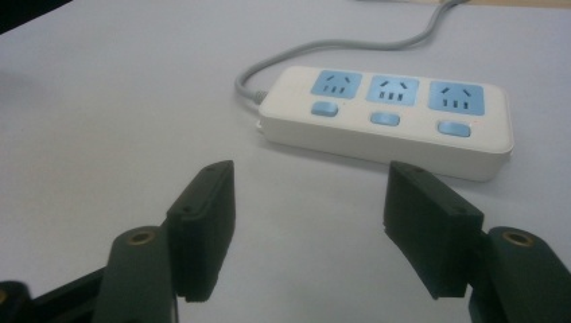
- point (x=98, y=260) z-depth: 187 millimeters.
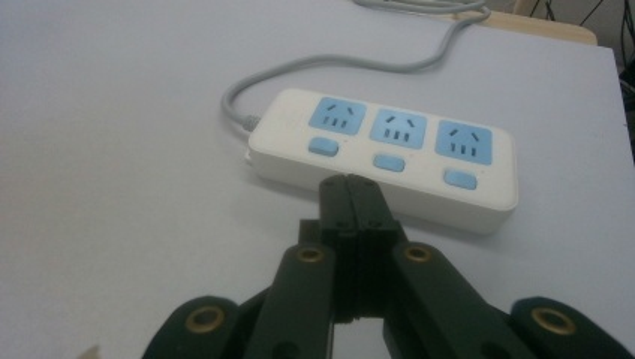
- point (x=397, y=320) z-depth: 70 millimeters.
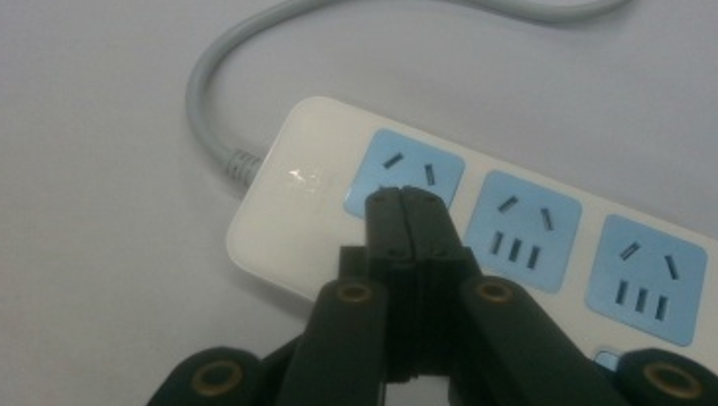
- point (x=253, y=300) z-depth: 169 millimeters.
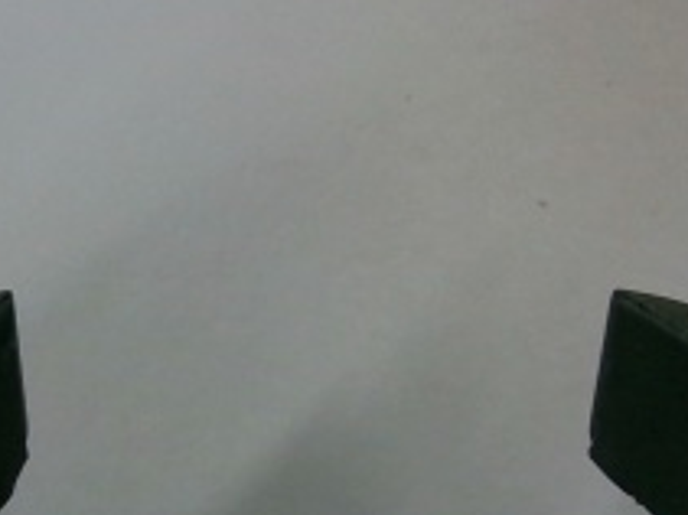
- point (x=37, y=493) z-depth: 148 millimeters.
